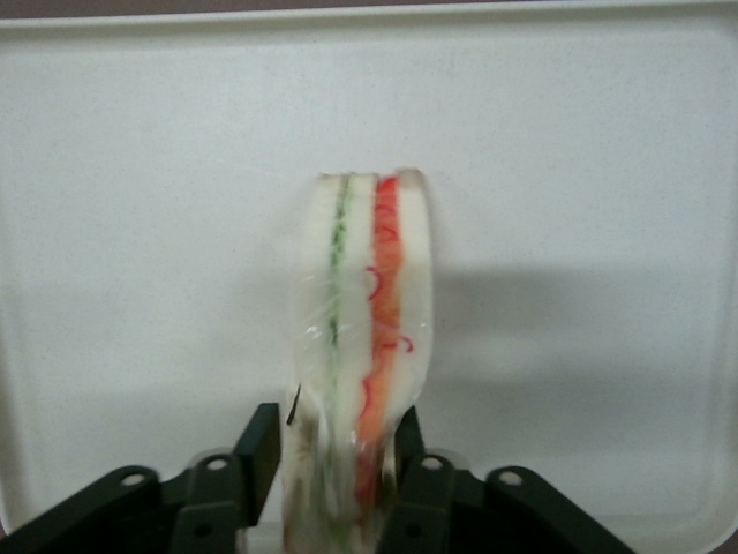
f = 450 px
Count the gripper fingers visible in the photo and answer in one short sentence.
There are two gripper fingers visible.
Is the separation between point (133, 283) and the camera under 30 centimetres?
Yes
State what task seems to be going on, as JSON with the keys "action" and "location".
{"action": "picking up or placing a wrapped sandwich", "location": "light-coloured tray"}
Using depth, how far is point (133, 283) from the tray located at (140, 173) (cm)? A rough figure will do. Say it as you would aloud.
Five centimetres
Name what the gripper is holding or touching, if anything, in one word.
Sandwich
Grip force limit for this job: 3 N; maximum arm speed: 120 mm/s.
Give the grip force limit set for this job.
3 N
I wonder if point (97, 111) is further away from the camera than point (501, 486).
Yes
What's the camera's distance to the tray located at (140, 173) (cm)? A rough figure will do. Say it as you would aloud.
Twenty-one centimetres
